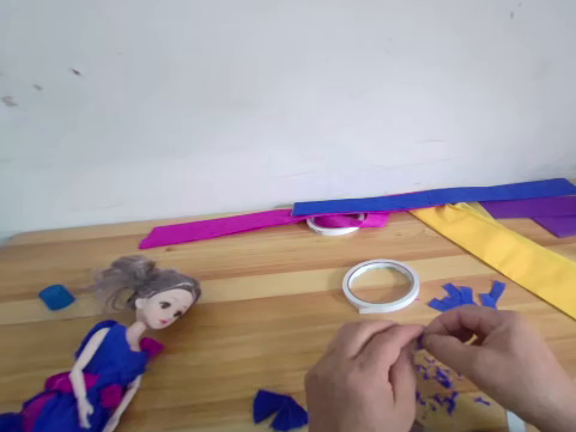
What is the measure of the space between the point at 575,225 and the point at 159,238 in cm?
65.0

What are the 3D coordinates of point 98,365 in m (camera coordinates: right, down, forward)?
(-0.157, 0.166, 0.418)

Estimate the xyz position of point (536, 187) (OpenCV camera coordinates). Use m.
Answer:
(0.434, -0.058, 0.587)

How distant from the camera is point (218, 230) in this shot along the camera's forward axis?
0.68m

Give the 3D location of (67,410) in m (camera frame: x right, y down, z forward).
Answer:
(-0.162, 0.194, 0.387)

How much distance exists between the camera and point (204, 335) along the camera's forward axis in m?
0.47

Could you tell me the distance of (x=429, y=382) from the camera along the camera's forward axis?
36.7 cm

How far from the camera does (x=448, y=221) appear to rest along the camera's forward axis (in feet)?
1.83

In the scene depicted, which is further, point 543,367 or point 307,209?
point 307,209

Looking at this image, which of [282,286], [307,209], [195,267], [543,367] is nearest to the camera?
[543,367]

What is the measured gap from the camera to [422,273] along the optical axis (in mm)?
484

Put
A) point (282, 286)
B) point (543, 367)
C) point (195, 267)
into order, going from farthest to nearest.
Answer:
point (195, 267) → point (282, 286) → point (543, 367)

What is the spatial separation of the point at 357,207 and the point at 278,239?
0.472 feet

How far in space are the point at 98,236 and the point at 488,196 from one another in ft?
2.16

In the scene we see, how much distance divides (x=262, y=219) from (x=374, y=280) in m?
0.26

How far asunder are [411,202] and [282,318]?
1.032 ft

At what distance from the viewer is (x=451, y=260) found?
1.606ft

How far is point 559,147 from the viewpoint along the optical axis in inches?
23.01

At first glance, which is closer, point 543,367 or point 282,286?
point 543,367

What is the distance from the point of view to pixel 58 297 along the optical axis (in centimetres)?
58.2

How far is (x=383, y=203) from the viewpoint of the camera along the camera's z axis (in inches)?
24.99

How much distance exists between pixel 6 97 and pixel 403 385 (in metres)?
0.69

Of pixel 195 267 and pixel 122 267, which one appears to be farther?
pixel 195 267
